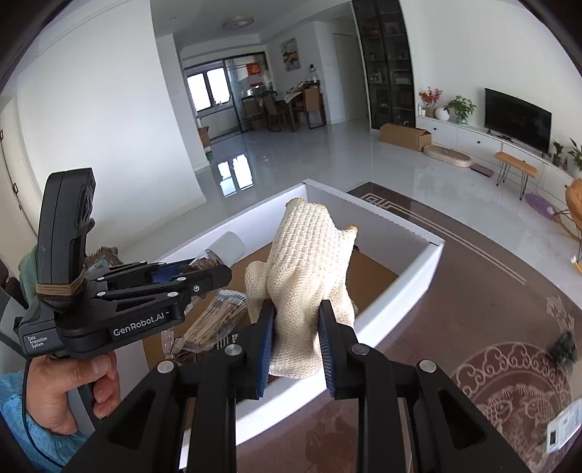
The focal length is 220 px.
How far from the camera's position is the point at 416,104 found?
2144 mm

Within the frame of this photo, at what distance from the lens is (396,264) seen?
34.8cm

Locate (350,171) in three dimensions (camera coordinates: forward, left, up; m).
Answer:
(2.093, -0.556, 0.781)

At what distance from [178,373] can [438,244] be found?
1.010 feet

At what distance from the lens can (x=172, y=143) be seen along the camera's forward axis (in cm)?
153.4

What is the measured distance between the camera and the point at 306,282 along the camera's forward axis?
11.1 cm

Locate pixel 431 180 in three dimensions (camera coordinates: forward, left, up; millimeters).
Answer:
(1733, -1271, 640)

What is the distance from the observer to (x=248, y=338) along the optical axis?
0.281ft

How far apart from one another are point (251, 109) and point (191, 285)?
17.455 ft

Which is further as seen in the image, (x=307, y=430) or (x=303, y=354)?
(x=307, y=430)

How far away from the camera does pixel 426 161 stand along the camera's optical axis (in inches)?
79.78

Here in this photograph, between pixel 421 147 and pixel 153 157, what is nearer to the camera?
pixel 153 157

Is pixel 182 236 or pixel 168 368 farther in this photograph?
pixel 182 236

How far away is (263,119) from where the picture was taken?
4.408m

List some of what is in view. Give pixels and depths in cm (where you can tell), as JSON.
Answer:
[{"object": "cream knitted glove", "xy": [309, 262], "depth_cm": 11.8}, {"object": "bottle", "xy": [226, 249], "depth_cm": 19.5}, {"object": "patterned brown table", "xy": [490, 327]}]

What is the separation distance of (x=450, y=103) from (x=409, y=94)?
601 mm

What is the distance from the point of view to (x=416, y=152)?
2.240 m

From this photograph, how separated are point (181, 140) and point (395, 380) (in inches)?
80.99
